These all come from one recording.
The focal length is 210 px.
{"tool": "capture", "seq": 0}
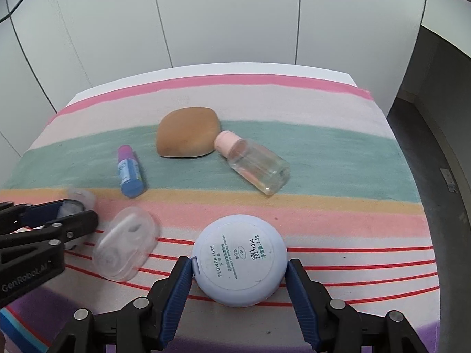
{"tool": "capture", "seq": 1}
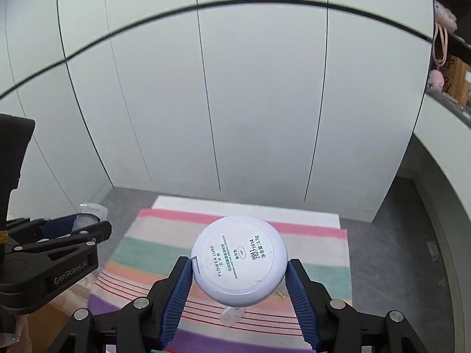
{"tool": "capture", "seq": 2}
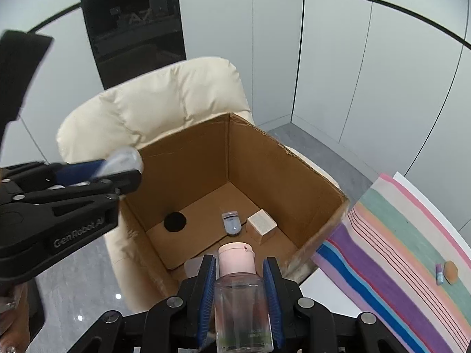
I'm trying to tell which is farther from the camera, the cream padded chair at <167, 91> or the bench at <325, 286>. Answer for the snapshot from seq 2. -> the cream padded chair
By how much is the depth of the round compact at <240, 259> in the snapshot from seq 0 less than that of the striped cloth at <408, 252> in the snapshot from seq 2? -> 27 centimeters
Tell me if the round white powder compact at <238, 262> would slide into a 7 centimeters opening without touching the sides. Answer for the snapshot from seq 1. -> yep
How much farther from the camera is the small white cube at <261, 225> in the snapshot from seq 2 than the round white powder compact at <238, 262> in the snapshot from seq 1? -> 33 centimeters
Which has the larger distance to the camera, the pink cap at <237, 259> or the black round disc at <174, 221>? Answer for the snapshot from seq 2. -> the black round disc
